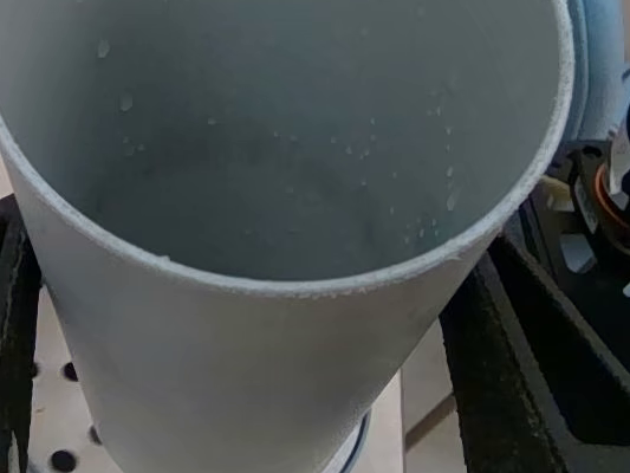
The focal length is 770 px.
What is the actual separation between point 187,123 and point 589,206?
1.194 feet

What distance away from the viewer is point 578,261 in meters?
0.468

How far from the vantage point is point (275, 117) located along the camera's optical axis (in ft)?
0.529

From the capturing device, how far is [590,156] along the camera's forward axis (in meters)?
0.509

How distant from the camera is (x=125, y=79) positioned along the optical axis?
14.8cm

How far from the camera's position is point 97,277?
86 mm

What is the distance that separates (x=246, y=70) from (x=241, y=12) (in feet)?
0.042

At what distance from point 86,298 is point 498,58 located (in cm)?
6.6

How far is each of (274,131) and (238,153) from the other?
1.1 centimetres

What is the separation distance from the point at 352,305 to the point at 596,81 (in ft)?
2.174

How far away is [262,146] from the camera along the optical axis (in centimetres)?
16.7

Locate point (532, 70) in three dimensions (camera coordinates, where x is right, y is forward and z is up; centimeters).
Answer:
(2.7, 10.7, 2.1)

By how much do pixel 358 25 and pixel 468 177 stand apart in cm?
3.5

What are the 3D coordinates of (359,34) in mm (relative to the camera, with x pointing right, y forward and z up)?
(7, 139, 35)

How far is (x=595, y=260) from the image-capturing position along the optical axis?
46.9cm

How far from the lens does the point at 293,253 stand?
0.588 feet

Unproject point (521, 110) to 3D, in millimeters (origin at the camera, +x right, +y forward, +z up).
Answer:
(26, 109, 17)

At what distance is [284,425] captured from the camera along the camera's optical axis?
118mm
